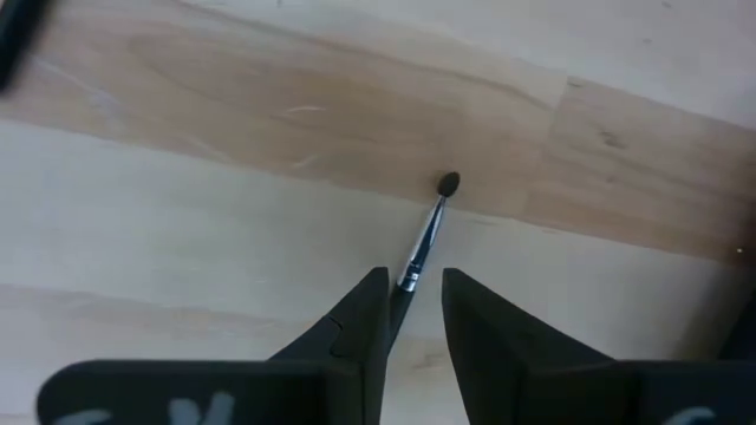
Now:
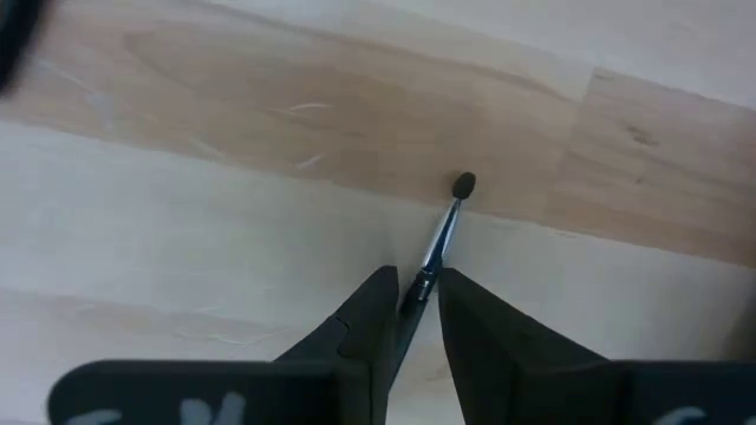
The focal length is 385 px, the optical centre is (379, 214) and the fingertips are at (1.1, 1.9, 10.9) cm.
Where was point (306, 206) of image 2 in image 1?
[303, 203]
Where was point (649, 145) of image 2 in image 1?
[618, 148]
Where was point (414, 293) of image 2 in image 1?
[402, 285]
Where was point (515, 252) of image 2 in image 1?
[496, 245]
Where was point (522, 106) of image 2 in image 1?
[503, 112]
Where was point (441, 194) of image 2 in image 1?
[427, 192]
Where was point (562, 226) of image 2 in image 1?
[540, 222]
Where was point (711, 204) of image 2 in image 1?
[676, 203]
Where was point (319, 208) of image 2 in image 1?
[315, 206]
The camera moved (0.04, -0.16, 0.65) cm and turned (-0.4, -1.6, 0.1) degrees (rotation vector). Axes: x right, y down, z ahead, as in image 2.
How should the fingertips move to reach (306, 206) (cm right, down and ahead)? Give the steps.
Same point in image 1: (303, 203)
Lens distortion: small
Corrected for the turn = (303, 203) rotated by (0.4, 1.6, -0.1) degrees = (314, 200)
Shift in x = 314 - 306 = 8 px, too small to triangulate
Depth ≈ 9.6 cm
Right of the camera = (x - centre x) * depth / focal length = (306 - 379) * 9.6 / 385 = -1.8 cm
Down from the camera = (y - centre y) * depth / focal length = (206 - 214) * 9.6 / 385 = -0.2 cm
From the fingertips = (right, down, depth) - fingertips = (-1.8, -0.2, 9.6) - (1.1, 1.9, 10.9) = (-2.9, -2.1, -1.3) cm
Between the fingers? no
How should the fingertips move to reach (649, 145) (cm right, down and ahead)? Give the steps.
Same point in image 1: (618, 148)
Lens distortion: small
Corrected for the turn = (618, 148) rotated by (0.4, 1.6, -0.1) degrees = (633, 144)
Shift in x = 633 - 649 = -16 px
Pixels from centre = 633 - 379 = 254 px
Depth = (focal length * move right - pixels from centre * move ahead) / shift = (385 * 0.04 - 254 * 0.65) / (-16) = (15.4 - 165.1) / (-16) = -149.7 / (-16) = 9.4 cm
Right of the camera = (x - centre x) * depth / focal length = (649 - 379) * 9.4 / 385 = 6.6 cm
Down from the camera = (y - centre y) * depth / focal length = (145 - 214) * 9.4 / 385 = -1.7 cm
From the fingertips = (right, down, depth) - fingertips = (6.6, -1.7, 9.4) - (1.1, 1.9, 10.9) = (5.5, -3.6, -1.5) cm
Between the fingers? no
